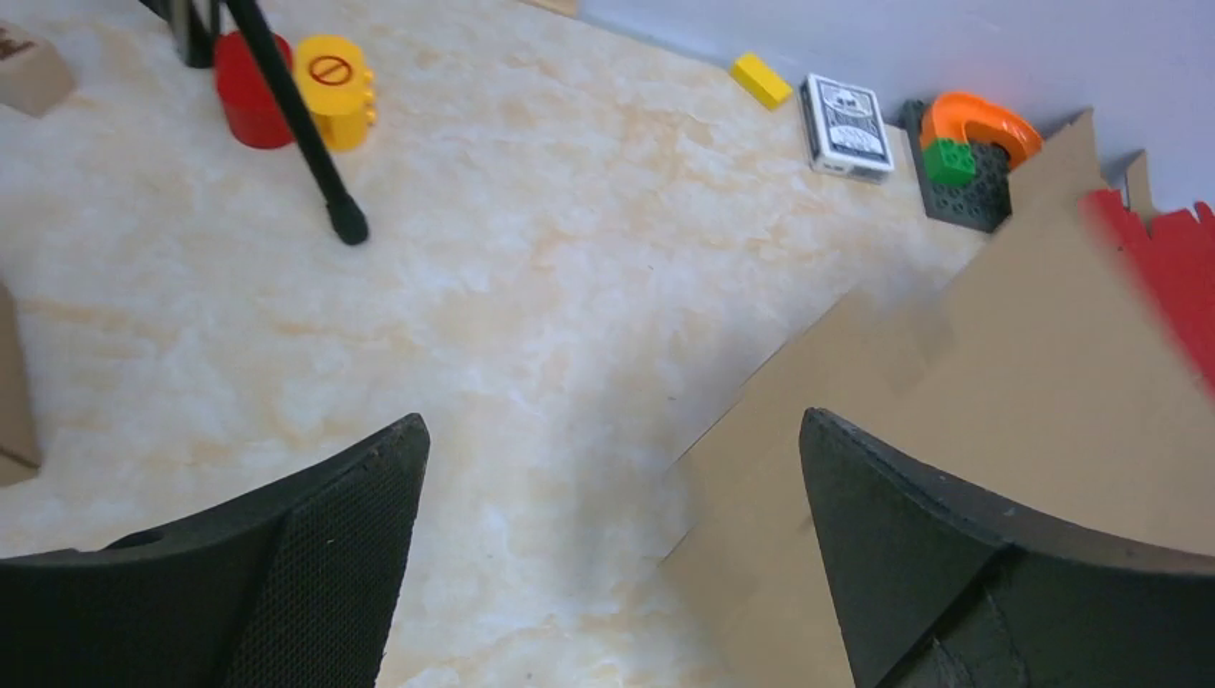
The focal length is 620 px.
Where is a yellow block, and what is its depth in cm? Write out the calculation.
Position in the image: (752, 72)
Endpoints: (737, 60), (783, 101)
Span in the image = √((783 − 737)² + (101 − 60)²) = 62 px
Real span ≈ 5.1 cm
Distance from the camera = focal length × real span ÷ span in the image = 620 × 5.1 ÷ 62 = 51.0 cm
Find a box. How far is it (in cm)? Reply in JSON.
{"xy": [841, 111], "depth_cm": 50.7}
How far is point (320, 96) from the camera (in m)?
0.354
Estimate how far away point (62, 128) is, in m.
0.334
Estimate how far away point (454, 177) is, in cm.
39.4
